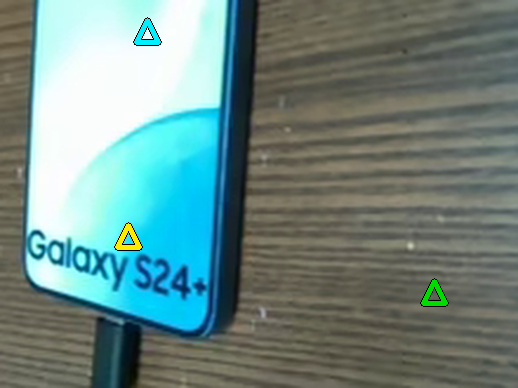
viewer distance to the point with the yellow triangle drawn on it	20.4 centimeters
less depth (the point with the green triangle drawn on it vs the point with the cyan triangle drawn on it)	the point with the green triangle drawn on it
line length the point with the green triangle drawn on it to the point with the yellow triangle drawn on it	8.3 centimeters
